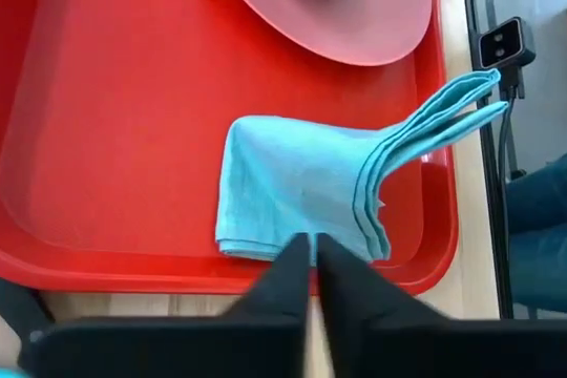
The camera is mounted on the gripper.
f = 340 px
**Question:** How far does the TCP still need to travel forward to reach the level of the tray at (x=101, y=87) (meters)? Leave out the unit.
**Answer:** 0.120

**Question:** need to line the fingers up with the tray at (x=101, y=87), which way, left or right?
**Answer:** left

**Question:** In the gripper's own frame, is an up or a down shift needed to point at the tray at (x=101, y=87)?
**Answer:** up

